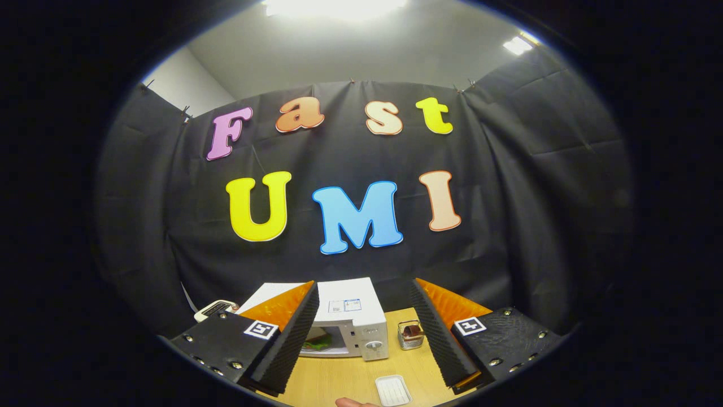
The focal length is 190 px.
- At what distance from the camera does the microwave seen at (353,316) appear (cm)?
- 36.3 cm.
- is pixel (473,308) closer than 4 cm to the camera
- No.
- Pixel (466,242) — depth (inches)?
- 30.7 in.
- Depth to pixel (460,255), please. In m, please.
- 0.766 m.
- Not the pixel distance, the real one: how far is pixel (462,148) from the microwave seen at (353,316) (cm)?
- 98.9 cm.
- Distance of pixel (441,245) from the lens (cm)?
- 76.7 cm.
